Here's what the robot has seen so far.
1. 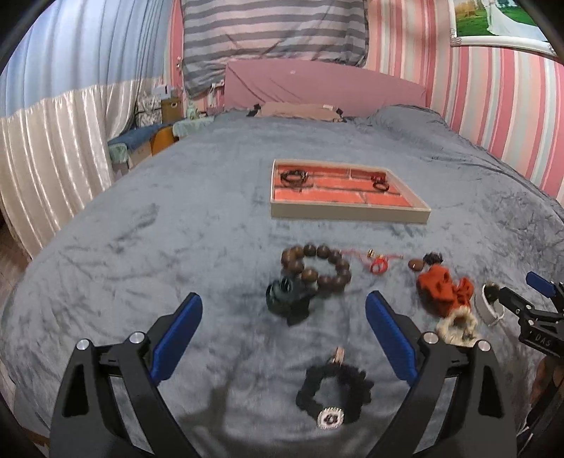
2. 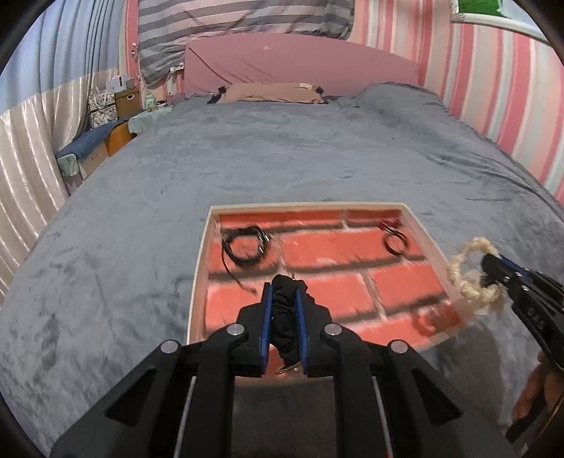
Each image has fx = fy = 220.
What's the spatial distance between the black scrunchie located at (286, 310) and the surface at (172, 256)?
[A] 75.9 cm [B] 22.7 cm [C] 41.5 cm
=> [B] 22.7 cm
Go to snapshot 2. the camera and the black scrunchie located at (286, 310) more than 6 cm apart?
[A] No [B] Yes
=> [B] Yes
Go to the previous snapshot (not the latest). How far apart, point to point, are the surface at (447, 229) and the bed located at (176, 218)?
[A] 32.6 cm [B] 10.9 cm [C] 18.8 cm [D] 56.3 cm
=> [D] 56.3 cm
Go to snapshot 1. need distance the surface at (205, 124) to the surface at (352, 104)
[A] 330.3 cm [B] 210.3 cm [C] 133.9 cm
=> [C] 133.9 cm
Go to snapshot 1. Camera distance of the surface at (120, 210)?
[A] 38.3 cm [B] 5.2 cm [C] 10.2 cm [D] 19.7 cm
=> [A] 38.3 cm
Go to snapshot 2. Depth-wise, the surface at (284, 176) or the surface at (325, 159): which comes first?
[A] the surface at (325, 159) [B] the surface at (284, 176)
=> [B] the surface at (284, 176)
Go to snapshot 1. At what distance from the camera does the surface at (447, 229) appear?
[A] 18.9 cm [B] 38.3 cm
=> [B] 38.3 cm
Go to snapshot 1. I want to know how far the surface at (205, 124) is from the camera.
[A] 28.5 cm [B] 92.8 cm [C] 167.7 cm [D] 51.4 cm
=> [C] 167.7 cm
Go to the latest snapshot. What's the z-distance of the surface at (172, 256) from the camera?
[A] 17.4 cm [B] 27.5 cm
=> [B] 27.5 cm
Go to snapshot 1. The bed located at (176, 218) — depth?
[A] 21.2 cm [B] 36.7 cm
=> [B] 36.7 cm
